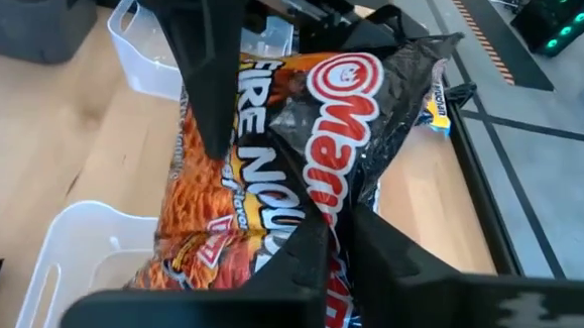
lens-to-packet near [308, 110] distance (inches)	4.3
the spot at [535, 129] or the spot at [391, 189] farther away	spot at [535, 129]
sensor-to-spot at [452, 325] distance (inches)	1.5
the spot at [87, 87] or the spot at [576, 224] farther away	spot at [576, 224]
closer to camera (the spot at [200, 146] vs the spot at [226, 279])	spot at [226, 279]
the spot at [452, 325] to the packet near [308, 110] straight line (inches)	3.2
